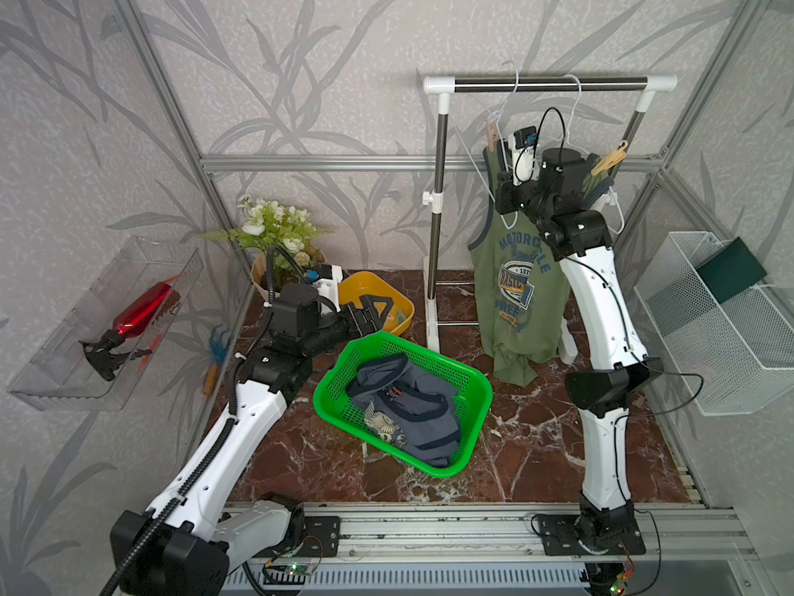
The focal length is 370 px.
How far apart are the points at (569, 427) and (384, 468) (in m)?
0.455
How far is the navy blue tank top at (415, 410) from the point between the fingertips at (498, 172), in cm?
53.3
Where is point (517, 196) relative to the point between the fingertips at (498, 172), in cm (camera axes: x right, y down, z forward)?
1.3, 7.7, -9.7
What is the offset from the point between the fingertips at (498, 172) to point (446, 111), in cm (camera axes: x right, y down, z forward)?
-11.5, -8.0, -8.7
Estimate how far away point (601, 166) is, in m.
0.667
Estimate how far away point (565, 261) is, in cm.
57.0
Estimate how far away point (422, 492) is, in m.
0.806
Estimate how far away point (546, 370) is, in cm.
100.1
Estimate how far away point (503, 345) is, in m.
0.933
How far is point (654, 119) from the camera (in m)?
0.895
